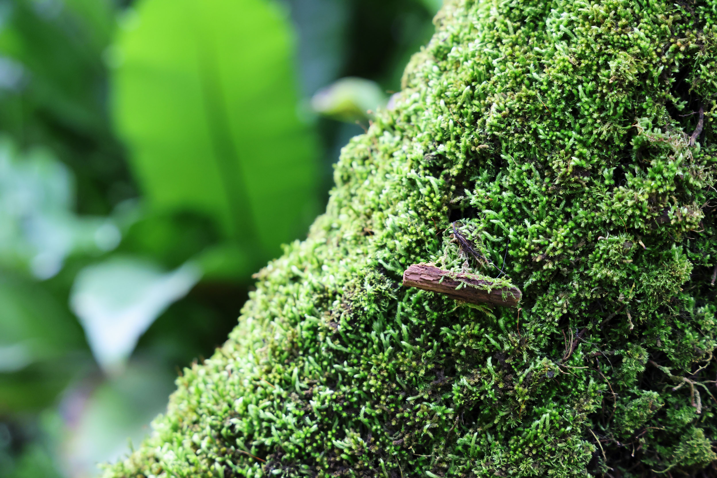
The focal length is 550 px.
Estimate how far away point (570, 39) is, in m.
0.236
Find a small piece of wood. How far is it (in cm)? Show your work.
Location: (453, 282)
Opposite edges: (404, 272), (519, 299)
Apparent size = √((519 − 404)² + (299 − 272)²) = 118 px
True size ≈ 4.8 cm
Distance from the camera = focal length × true size / apparent size = 550 × 4.8 / 118 = 22.4 cm
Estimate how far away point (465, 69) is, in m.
0.249
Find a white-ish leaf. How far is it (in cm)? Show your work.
Location: (125, 303)
Opposite edges: (86, 334), (192, 263)
Apparent size = √((192 − 86)² + (334 − 263)²) = 128 px
True size ≈ 11.9 cm
Distance from the camera = focal length × true size / apparent size = 550 × 11.9 / 128 = 51.1 cm
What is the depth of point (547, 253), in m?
0.228
